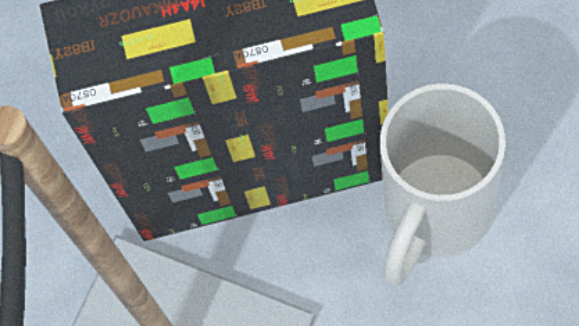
Input: What's the depth to point <274, 136>?
Output: about 744 millimetres
Input: How far is point <389, 121> from me, looking through this camera?
Output: about 748 millimetres
Input: The box at <227, 82> or point <29, 35>, farther from camera?
Output: point <29, 35>
